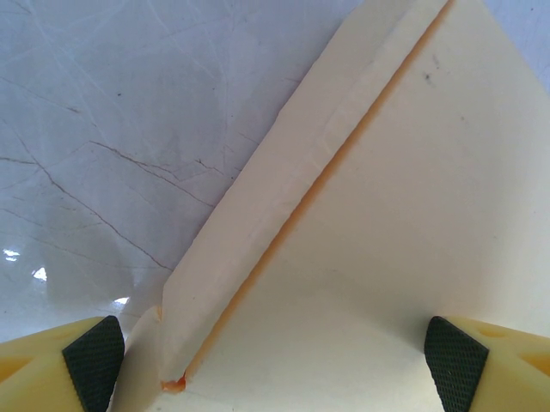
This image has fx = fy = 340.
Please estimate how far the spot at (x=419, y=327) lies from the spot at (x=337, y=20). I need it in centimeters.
Approximately 9.3 cm.

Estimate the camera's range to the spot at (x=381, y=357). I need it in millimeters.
Approximately 94 mm.

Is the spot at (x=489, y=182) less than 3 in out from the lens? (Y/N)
N.

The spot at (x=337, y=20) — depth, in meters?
Approximately 0.100 m.

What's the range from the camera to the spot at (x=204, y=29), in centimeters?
Approximately 9.1 cm.

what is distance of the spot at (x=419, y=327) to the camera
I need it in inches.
Approximately 3.8 in.

